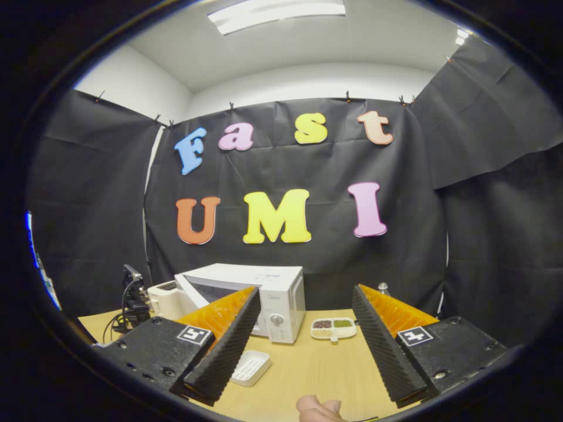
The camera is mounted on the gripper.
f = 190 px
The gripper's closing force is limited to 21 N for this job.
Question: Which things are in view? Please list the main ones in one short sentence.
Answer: The view includes a microwave, a table, a divided food tray, colourful letters, black curtains, a ceiling light and two gripper jaws.

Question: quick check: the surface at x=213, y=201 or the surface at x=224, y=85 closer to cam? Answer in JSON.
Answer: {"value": "surface at x=213, y=201"}

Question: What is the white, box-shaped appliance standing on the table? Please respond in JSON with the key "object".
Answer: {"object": "microwave"}

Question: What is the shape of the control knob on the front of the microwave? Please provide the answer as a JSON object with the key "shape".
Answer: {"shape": "round"}

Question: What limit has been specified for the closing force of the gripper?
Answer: The closing force of the gripper is limited to 21 N.

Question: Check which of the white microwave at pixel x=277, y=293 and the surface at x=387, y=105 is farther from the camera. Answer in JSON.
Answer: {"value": "surface at x=387, y=105"}

